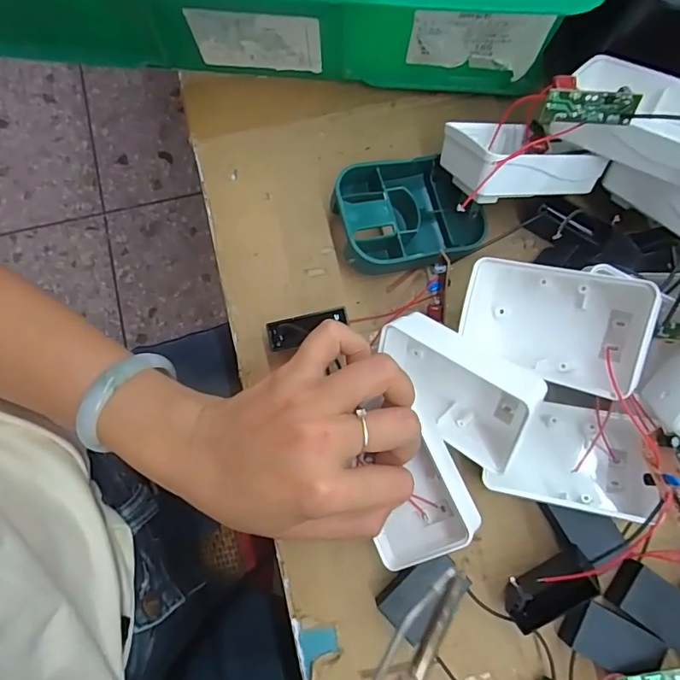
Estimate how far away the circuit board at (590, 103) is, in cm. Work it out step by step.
Edge pixels: (543, 106), (638, 106)
Actual span ≈ 4.8 cm
Apparent span = 638 - 543 = 95 px
Focal length ≈ 500 px
Distance = focal length * actual span / apparent span = 500 * 4.8 / 95 = 25.3 cm
